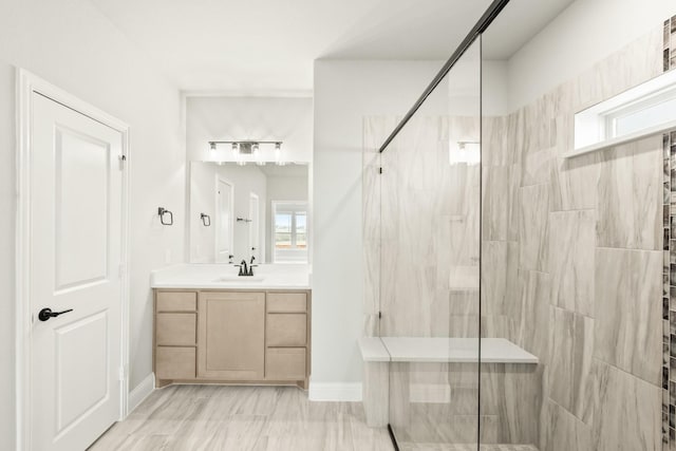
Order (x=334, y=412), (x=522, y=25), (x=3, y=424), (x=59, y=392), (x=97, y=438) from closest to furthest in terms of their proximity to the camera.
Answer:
(x=522, y=25), (x=3, y=424), (x=59, y=392), (x=97, y=438), (x=334, y=412)

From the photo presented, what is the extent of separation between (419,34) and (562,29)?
7.40ft

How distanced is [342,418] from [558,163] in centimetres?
258

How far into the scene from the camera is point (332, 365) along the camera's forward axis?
331 centimetres

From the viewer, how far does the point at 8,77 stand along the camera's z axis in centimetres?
183

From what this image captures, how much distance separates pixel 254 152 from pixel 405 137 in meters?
2.04

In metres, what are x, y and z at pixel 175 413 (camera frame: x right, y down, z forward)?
(-1.19, 1.37, 3.02)

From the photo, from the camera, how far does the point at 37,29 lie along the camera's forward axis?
2016mm

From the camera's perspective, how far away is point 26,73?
192cm

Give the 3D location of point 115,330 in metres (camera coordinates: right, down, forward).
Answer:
(-1.51, 0.71, 2.81)

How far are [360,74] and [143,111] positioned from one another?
1.73m

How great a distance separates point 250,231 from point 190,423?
177 centimetres

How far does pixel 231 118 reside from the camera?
13.2 ft

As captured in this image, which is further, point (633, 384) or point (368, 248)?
point (368, 248)

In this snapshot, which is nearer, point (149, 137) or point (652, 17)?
point (652, 17)

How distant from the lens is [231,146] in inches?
160

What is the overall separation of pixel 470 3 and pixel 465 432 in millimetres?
2361

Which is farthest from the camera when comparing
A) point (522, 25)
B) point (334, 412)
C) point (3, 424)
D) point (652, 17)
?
point (334, 412)

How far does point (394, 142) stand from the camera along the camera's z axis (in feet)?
8.87

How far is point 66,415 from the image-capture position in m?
2.26

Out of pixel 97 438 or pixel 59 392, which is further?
pixel 97 438

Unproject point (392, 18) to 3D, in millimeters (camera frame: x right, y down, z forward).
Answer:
(355, -1352, 2697)

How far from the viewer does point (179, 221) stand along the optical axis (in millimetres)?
3963
